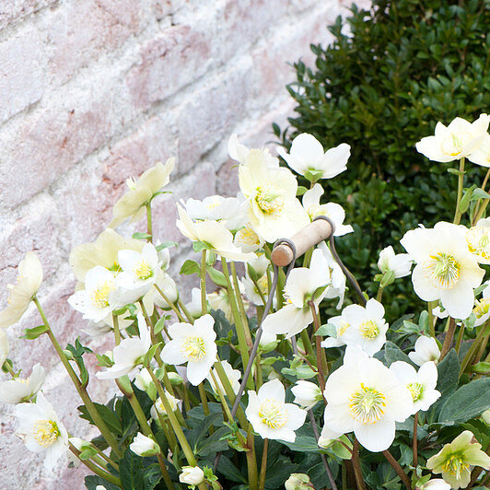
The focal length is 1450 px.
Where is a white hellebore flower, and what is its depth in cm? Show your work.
Pixel: (365, 401)
Edge pixels: (344, 351), (385, 449)
Apparent size = √((385 − 344)² + (449 − 351)²) = 106 px
Real size ≈ 8.5 cm
Distance from the camera = focal length × real size / apparent size = 1450 × 8.5 / 106 = 116.3 cm
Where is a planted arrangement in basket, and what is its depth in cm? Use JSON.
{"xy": [307, 403], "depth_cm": 123.9}
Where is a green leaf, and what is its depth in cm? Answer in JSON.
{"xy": [469, 401], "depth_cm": 124.3}
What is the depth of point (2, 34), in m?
1.51
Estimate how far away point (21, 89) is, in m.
1.54
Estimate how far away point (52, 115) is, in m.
1.60
